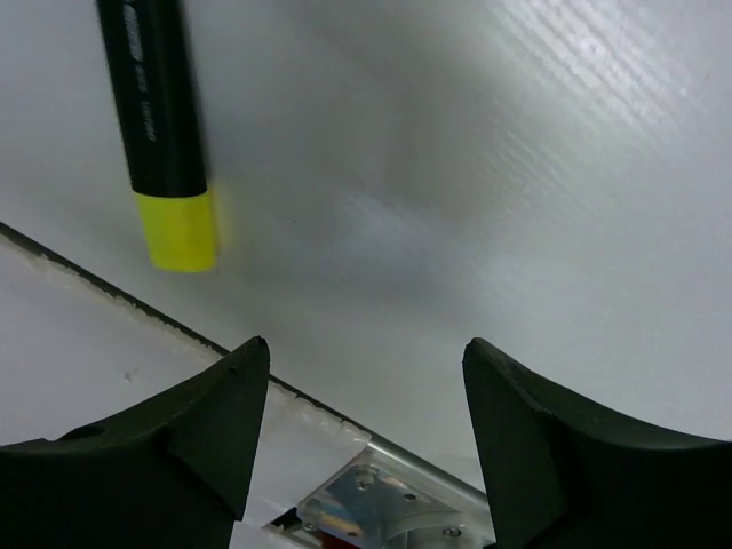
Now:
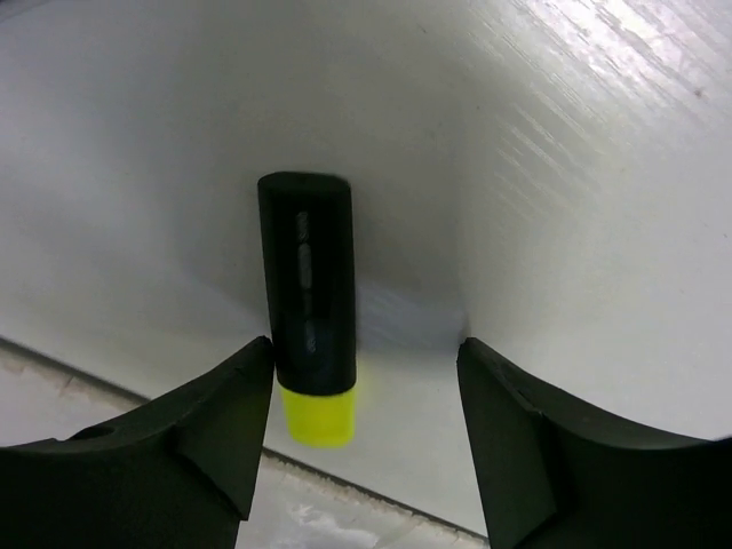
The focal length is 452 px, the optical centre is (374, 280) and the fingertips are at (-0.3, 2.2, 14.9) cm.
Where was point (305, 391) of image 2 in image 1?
[156, 195]
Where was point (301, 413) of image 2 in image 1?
[157, 225]
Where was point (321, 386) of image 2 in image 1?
[173, 190]
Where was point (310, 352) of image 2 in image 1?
[152, 141]
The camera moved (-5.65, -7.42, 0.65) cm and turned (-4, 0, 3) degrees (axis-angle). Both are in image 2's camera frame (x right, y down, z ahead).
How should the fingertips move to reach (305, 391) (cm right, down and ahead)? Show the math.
In image 1: (156, 195)
Lens distortion: small
Without the rotation = (156, 195) rotated by (4, 0, -3) degrees = (148, 174)
Shift in y = 174 - 391 = -217 px
Pixels from centre = 174 - 280 = -106 px
Depth = (focal length * move down - pixels from centre * move ahead) / shift = (452 * (-7.42) - (-106) * 0.65) / (-217) = (-3353.84 - (-68.9)) / (-217) = -3284.94 / (-217) = 15.1 cm
Right of the camera = (x - centre x) * depth / focal length = (305 - 374) * 15.1 / 452 = -2.3 cm
Down from the camera = (y - centre y) * depth / focal length = (391 - 280) * 15.1 / 452 = 3.7 cm
From the fingertips = (right, down, depth) - fingertips = (-2.3, 3.7, 15.1) - (-0.3, 2.2, 14.9) = (-2.0, 1.5, 0.2) cm
Would the fingertips close on that exact spot? maybe
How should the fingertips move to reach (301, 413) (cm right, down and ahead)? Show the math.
In image 1: (157, 225)
Lens distortion: small
Without the rotation = (157, 225) rotated by (4, 0, -3) degrees = (151, 204)
Shift in y = 204 - 413 = -209 px
Pixels from centre = 204 - 280 = -76 px
Depth = (focal length * move down - pixels from centre * move ahead) / shift = (452 * (-7.42) - (-76) * 0.65) / (-209) = (-3353.84 - (-49.4)) / (-209) = -3304.44 / (-209) = 15.8 cm
Right of the camera = (x - centre x) * depth / focal length = (301 - 374) * 15.8 / 452 = -2.6 cm
Down from the camera = (y - centre y) * depth / focal length = (413 - 280) * 15.8 / 452 = 4.6 cm
From the fingertips = (right, down, depth) - fingertips = (-2.6, 4.6, 15.8) - (-0.3, 2.2, 14.9) = (-2.3, 2.4, 0.9) cm
Would the fingertips close on that exact spot? no
